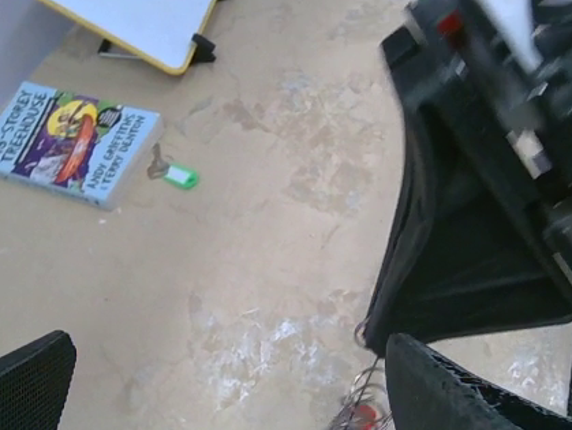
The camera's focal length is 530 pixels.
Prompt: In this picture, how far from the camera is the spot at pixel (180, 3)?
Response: About 0.713 m.

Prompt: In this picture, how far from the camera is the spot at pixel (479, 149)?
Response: About 0.142 m.

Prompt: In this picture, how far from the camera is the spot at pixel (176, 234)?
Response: About 0.550 m.

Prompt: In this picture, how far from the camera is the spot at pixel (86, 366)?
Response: About 0.465 m.

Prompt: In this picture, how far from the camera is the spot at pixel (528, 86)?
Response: About 0.121 m.

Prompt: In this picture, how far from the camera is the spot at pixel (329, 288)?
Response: About 0.504 m.

